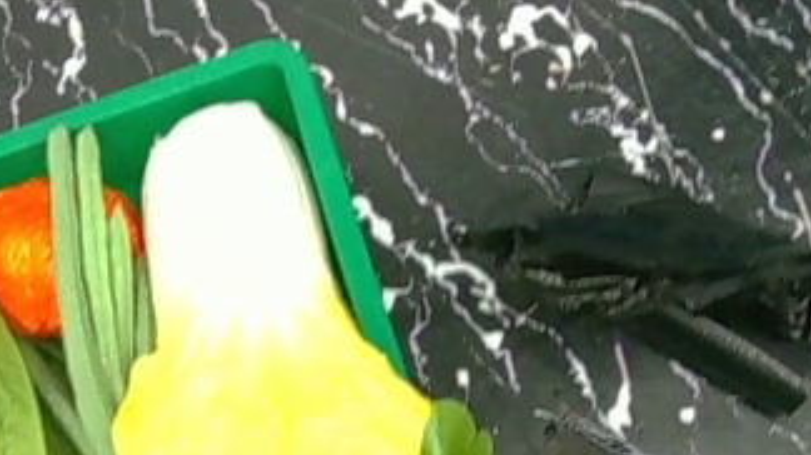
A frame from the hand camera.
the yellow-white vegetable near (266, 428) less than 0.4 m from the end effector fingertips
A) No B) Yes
B

